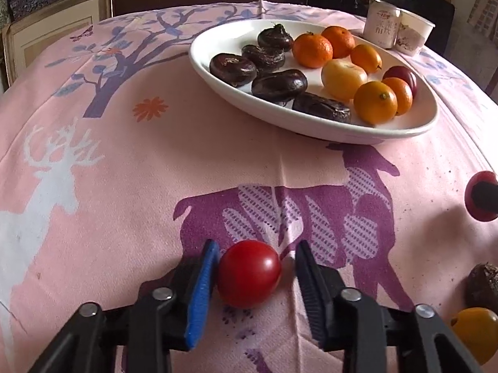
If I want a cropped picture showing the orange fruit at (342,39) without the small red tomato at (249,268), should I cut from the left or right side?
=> left
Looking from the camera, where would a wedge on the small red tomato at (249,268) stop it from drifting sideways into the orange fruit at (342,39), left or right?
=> right
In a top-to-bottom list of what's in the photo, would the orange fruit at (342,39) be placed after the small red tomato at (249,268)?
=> no
